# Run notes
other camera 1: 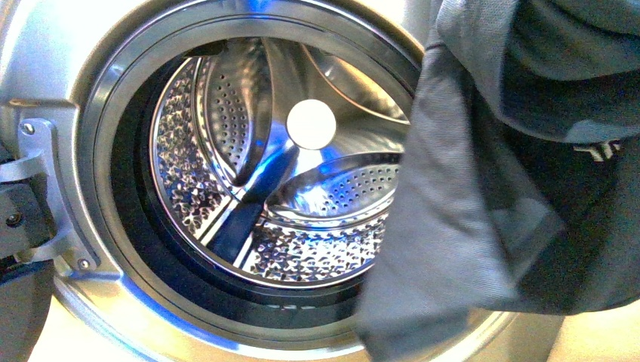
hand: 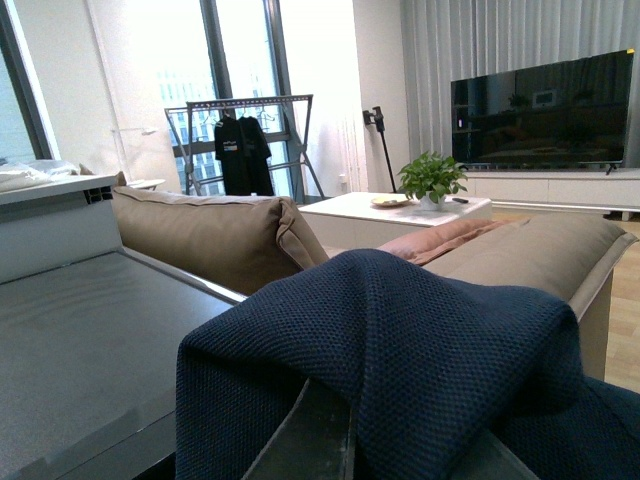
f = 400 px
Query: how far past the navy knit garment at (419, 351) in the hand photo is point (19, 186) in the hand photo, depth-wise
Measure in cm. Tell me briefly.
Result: 50.8 cm more distance.
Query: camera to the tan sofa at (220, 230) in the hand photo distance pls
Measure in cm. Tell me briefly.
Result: Looks like 73.6 cm.
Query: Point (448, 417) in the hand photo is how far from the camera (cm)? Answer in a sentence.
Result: That's 6.3 cm.
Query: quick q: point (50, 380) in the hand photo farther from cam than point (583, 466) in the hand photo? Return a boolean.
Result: true
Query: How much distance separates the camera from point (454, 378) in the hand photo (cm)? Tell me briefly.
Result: Approximately 6.4 cm.
